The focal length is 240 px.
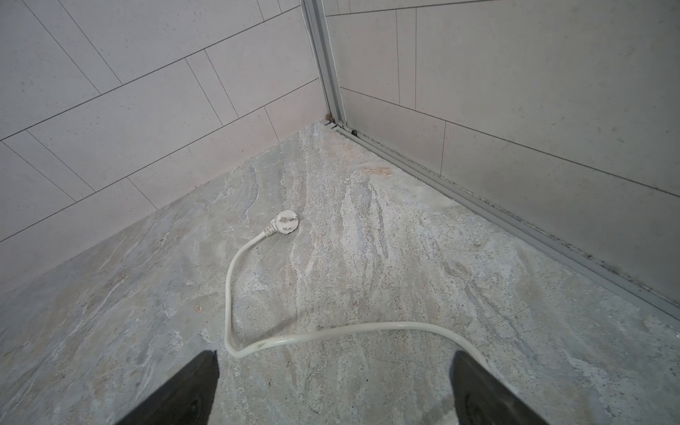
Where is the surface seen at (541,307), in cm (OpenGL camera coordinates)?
(18.2, -6.2, -20.3)

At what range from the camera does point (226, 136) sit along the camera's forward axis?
1.723 feet

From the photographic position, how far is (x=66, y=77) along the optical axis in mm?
376

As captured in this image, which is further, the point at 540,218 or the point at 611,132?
the point at 540,218

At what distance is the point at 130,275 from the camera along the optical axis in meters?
0.387

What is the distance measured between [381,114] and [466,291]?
35.6 cm

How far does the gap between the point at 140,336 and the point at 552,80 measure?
0.515 m

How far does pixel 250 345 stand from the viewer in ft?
0.810

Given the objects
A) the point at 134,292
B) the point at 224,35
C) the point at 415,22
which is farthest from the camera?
the point at 224,35

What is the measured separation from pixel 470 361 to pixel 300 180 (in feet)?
1.237

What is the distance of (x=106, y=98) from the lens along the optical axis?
40.9 centimetres

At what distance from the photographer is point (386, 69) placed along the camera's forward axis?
397 mm

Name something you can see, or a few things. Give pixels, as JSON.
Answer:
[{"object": "white cable", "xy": [331, 331]}]

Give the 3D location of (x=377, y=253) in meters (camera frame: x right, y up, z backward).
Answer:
(0.058, -0.028, -0.282)

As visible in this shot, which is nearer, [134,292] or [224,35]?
[134,292]

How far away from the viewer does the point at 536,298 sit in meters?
0.208

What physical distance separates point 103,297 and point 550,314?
0.560 m

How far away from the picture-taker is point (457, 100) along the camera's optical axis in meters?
0.311
